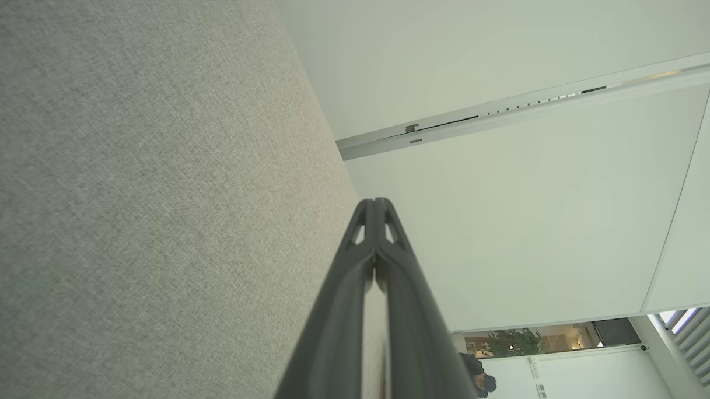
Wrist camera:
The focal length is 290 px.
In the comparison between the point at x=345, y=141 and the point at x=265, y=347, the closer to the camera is the point at x=265, y=347.
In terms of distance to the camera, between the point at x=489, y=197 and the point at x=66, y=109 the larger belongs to the point at x=489, y=197.
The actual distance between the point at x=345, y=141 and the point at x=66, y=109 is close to 0.720 m.
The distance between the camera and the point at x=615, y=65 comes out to 0.596 m.
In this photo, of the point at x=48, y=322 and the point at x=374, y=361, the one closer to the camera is the point at x=48, y=322.
